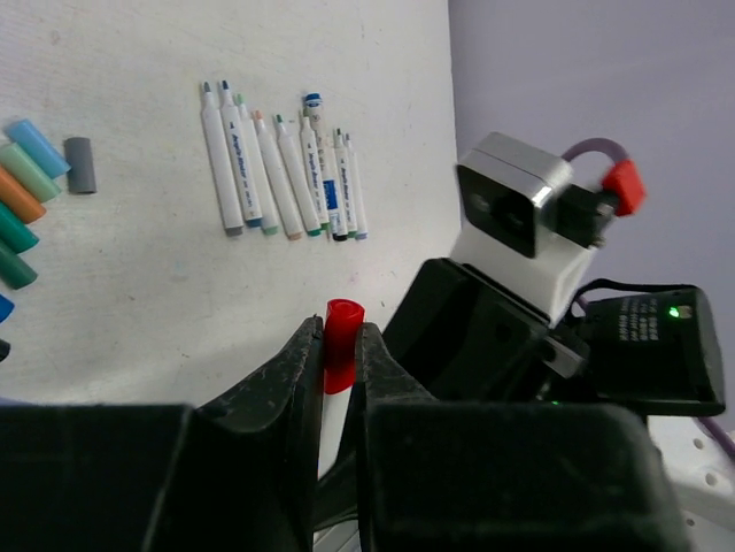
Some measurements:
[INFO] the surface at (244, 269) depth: 36 centimeters
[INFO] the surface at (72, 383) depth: 25 centimeters
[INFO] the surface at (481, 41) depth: 76 centimeters
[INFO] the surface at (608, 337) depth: 23 centimeters
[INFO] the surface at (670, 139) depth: 64 centimeters
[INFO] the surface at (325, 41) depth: 45 centimeters
